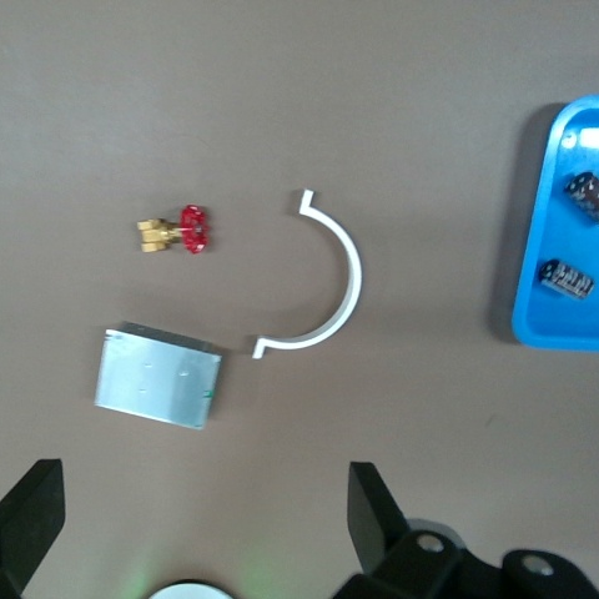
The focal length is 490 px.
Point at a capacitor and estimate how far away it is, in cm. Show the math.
Position in the image: (568, 278)
Opposite edges: (541, 268), (592, 291)
Size in pixels = sqrt((592 - 541)^2 + (291 - 268)^2) = 56 px
True size: about 5.7 cm
Distance from the camera = focal length * true size / size in pixels = 490 * 5.7 / 56 = 49.9 cm
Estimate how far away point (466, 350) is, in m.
0.574
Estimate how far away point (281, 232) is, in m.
0.546
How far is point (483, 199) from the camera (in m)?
0.528
